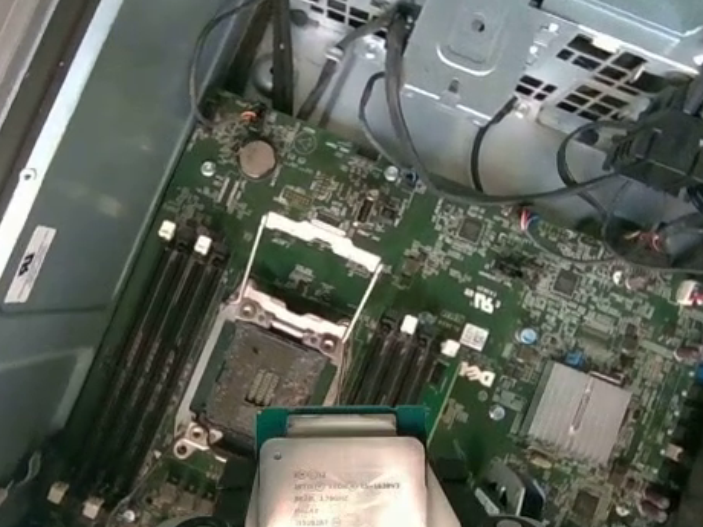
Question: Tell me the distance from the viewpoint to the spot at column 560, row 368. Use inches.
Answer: 12.9

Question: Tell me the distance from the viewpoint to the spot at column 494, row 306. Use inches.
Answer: 13.2

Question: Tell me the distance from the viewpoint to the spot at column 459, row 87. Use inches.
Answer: 10.0

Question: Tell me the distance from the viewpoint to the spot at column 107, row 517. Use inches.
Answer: 12.1

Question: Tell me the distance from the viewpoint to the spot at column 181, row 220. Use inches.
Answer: 12.9

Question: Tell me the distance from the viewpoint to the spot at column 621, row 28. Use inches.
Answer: 10.3

